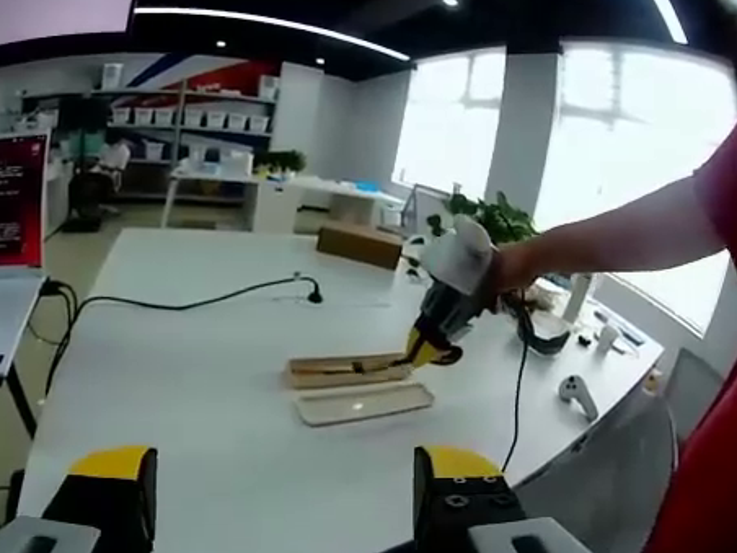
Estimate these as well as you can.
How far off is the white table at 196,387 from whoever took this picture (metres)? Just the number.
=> 0.446
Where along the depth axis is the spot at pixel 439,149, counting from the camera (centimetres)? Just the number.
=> 416.4
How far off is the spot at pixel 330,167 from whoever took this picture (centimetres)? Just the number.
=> 627.1
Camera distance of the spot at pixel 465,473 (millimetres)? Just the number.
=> 90
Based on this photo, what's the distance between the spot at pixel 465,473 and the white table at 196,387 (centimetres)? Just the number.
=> 46.6
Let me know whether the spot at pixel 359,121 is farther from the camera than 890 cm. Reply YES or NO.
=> NO
